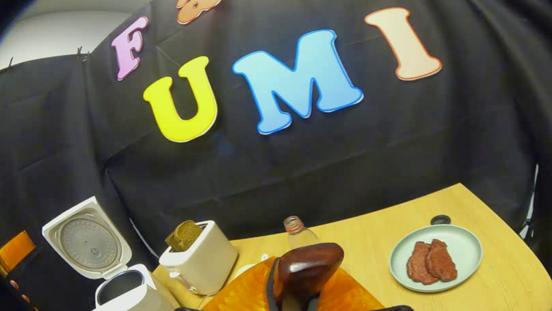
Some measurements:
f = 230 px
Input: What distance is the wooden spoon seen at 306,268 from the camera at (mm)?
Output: around 79 mm
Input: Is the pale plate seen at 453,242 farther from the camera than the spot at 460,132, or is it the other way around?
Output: the spot at 460,132
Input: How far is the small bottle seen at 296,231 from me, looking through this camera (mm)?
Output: around 373 mm
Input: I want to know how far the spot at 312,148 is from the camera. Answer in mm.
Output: around 703 mm
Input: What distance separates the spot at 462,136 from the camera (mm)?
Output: around 547 mm
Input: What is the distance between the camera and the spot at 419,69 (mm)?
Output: around 543 mm
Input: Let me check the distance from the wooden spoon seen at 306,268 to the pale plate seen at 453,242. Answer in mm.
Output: around 474 mm
